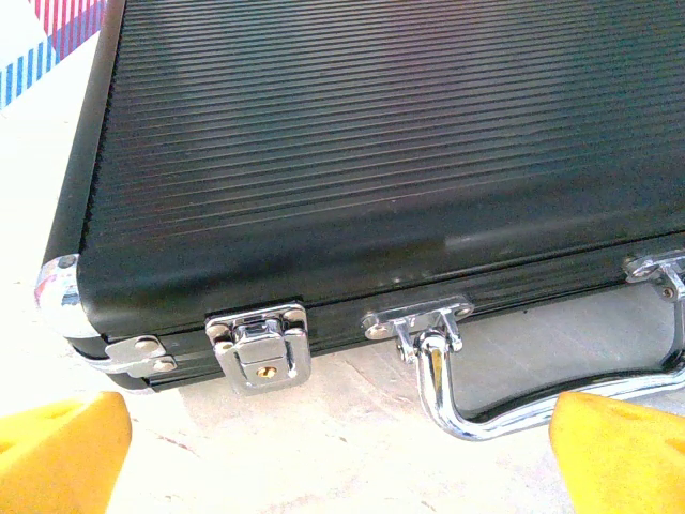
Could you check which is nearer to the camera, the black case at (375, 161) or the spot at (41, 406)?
The black case at (375, 161).

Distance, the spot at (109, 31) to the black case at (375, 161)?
5.5 in.

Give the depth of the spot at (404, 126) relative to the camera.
5.3 in.

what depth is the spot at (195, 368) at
5.0 in.

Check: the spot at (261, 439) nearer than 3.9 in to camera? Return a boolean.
False

